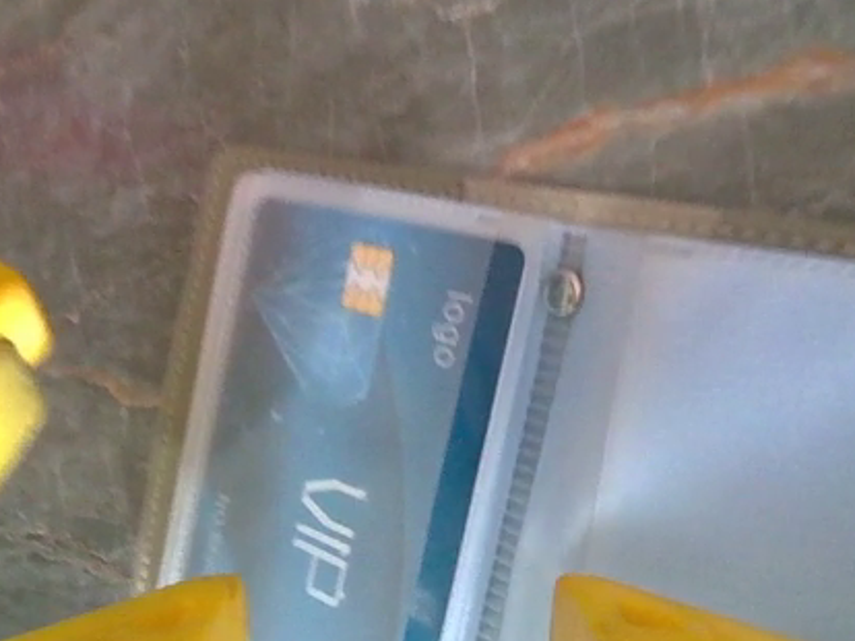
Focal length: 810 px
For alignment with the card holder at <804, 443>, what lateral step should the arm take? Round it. right by 2 inches
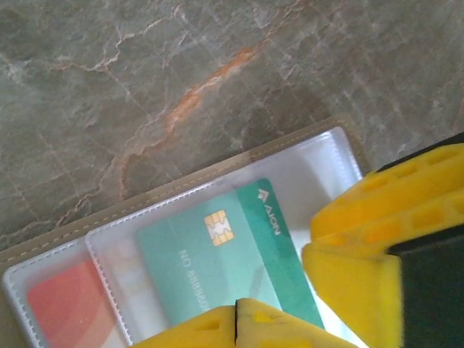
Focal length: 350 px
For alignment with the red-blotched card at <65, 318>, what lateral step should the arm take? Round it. left by 2 inches
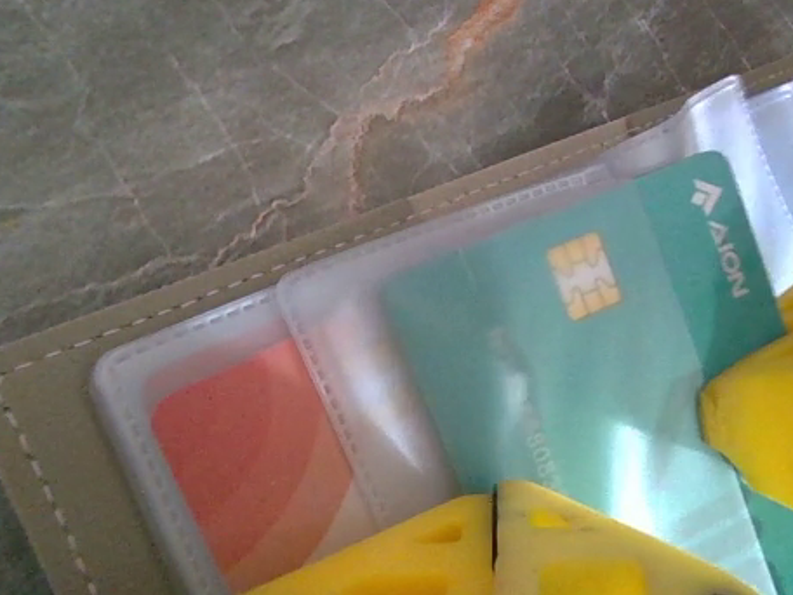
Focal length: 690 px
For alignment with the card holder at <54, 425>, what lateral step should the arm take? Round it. left by 2 inches
